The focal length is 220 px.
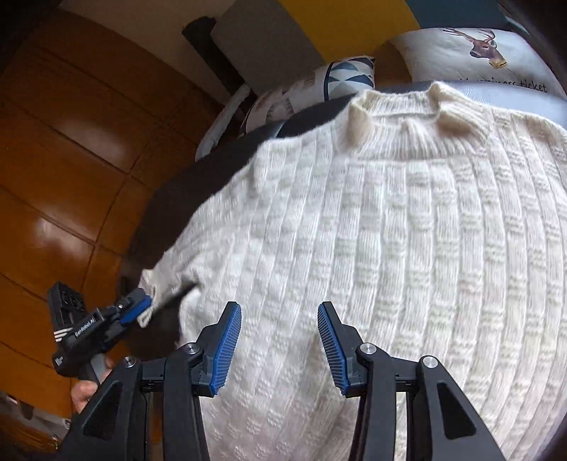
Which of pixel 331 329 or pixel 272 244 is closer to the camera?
pixel 331 329

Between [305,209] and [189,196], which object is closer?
[305,209]

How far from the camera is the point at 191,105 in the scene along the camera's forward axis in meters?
1.107

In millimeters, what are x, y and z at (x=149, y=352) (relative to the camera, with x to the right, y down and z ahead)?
(-237, 192, 312)

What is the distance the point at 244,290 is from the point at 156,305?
242 mm

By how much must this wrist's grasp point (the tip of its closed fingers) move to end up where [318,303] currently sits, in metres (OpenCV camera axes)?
(0.025, 0.001, 0.010)

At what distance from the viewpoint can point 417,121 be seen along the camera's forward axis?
0.137 metres

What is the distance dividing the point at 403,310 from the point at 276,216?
13.4 centimetres

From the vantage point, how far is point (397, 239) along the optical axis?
0.403 feet

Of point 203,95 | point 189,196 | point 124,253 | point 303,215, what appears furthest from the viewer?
point 203,95

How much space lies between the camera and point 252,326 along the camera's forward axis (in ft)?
0.531

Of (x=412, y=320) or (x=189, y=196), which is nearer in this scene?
(x=412, y=320)

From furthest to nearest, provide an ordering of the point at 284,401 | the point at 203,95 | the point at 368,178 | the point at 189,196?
the point at 203,95 → the point at 189,196 → the point at 368,178 → the point at 284,401

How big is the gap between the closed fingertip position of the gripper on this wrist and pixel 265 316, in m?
0.036

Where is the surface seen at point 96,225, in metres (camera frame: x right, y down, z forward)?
(-0.908, -0.108, 0.798)

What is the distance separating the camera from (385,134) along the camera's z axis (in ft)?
0.512

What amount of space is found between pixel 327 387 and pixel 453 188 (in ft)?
0.493

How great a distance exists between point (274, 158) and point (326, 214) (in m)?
0.108

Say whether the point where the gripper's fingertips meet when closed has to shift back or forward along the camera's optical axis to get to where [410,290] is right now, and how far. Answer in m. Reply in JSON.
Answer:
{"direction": "back", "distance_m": 0.023}

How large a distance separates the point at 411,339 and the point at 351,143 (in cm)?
16.6

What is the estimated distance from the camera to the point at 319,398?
0.353ft

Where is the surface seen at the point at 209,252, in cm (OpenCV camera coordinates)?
(-7.9, 0.6, 23.9)

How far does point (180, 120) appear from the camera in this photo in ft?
3.530

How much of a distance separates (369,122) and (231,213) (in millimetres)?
178

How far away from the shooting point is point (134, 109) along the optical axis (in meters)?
0.847

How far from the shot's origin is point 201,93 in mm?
1142

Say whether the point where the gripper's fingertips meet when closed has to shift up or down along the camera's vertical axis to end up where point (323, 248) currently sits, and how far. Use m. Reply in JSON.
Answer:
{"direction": "up", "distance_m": 0.036}
